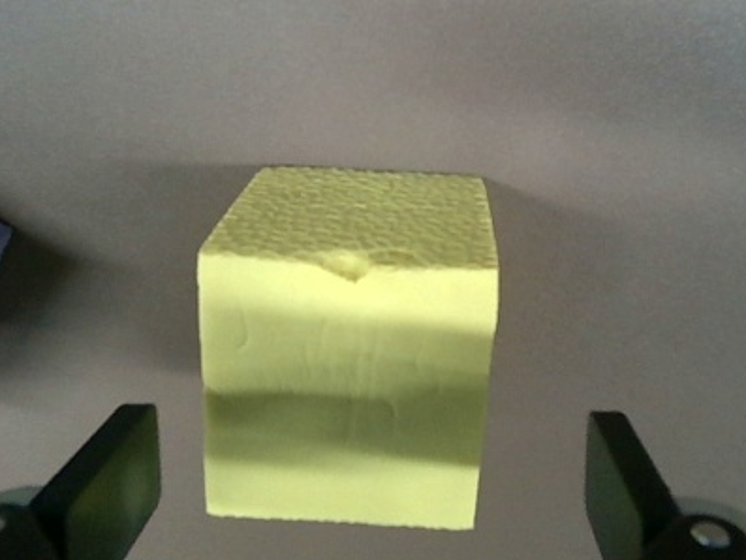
(1) Please work out how wide the yellow block is.
Solution: 5.8 cm
(2) What is the real-world size of the yellow block at its longest?
Solution: 8.2 cm
(3) Could you estimate how far the yellow block is from the camera?
Solution: 14.4 cm
